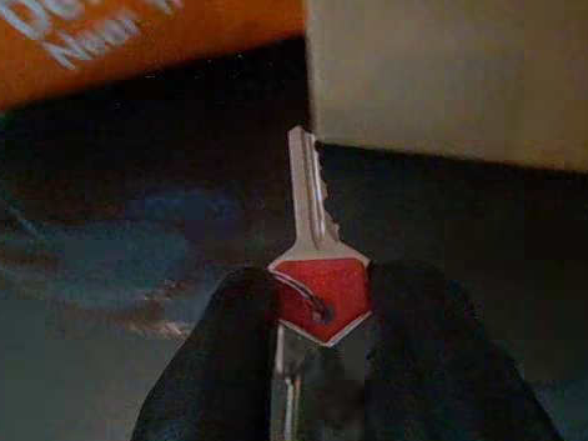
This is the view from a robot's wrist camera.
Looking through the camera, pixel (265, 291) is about 3.5 inches away.
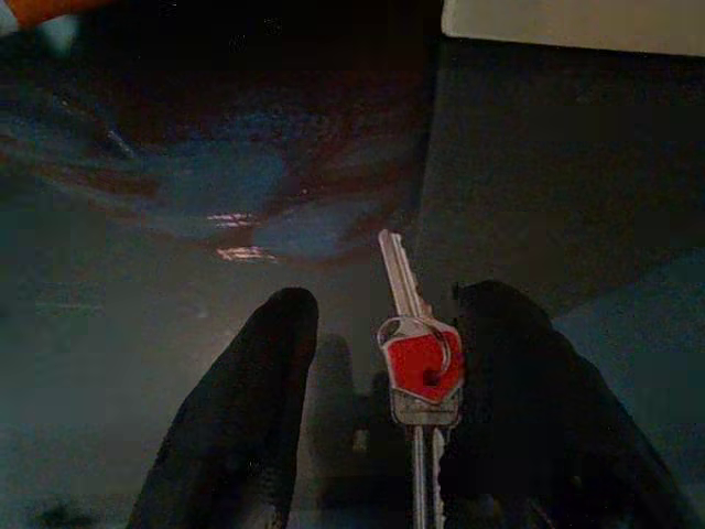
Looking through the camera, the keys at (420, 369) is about 3.9 inches away.
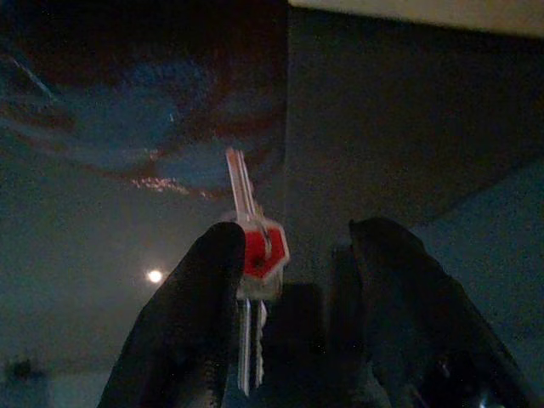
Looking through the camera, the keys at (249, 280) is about 3.9 inches away.
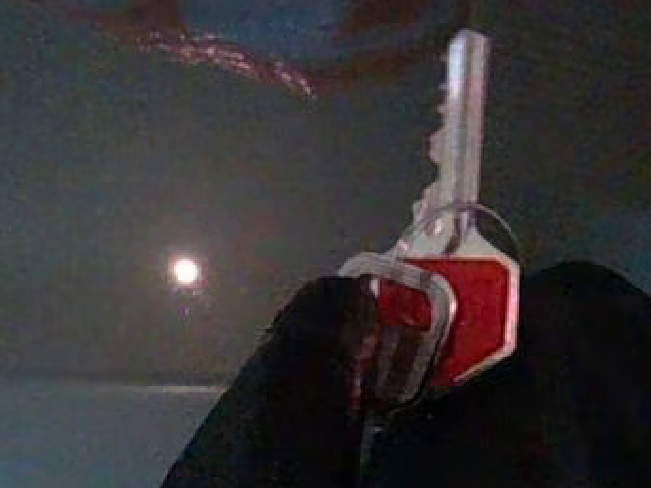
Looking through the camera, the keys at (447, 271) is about 4.0 inches away.
